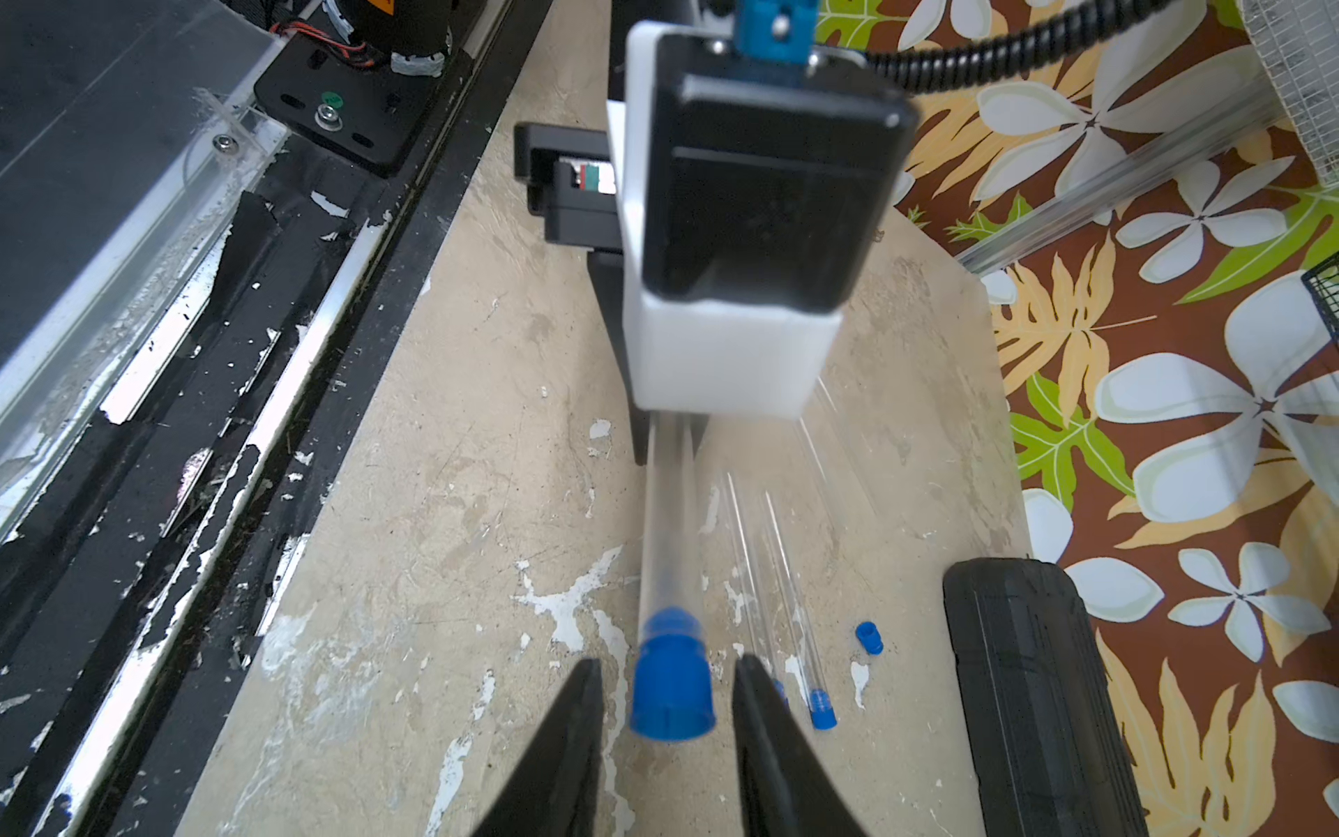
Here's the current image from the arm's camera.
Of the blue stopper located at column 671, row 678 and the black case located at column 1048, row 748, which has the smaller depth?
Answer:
the blue stopper
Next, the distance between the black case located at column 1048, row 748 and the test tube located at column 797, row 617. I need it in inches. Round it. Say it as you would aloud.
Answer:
nine inches
